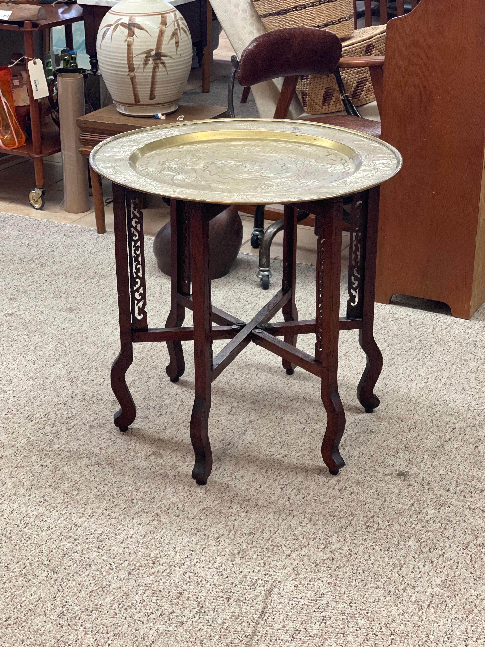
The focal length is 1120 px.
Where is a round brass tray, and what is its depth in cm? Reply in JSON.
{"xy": [245, 160], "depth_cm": 223.1}
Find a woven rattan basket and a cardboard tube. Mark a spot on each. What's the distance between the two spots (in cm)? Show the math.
Woven rattan basket: pixel (351, 77), depth ≈ 303.1 cm
Cardboard tube: pixel (72, 142), depth ≈ 329.2 cm
Offset in the image plane ≈ 80.9 cm
Depth offset = 329.2 - 303.1 = 26.1 cm
Total distance = √(offset in the image plane² + depth offset²) = √(80.9² + 26.1²) = 85.0 cm
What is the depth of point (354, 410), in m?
2.466
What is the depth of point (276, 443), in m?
2.366
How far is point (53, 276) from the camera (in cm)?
301.5
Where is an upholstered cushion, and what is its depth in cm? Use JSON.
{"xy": [290, 54], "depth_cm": 279.0}
